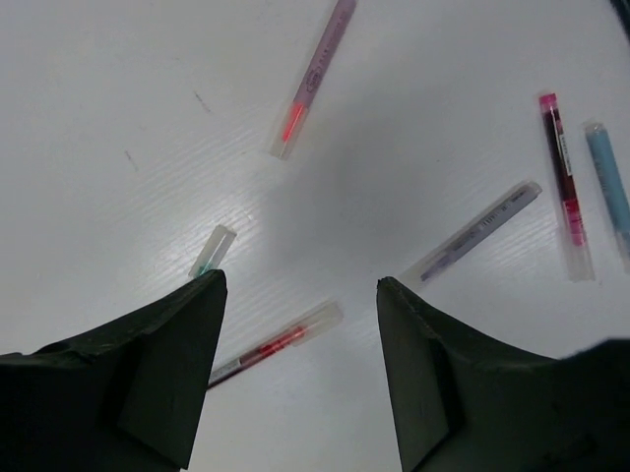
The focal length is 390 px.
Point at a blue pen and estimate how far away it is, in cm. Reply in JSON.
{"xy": [598, 138], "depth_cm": 27.2}
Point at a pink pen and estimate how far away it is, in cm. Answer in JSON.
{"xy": [298, 110], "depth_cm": 26.6}
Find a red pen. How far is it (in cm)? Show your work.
Position in the image: (578, 255)
Opposite edges: (546, 95), (583, 279)
Span in pixels = sqrt((583 - 546)^2 + (279 - 95)^2) = 188 px
Actual span: about 14.1 cm
Distance from the camera = focal length * actual span / span in pixels = 390 * 14.1 / 188 = 29.2 cm
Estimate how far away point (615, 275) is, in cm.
29.3
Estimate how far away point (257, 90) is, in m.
0.263
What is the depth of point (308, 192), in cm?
27.6
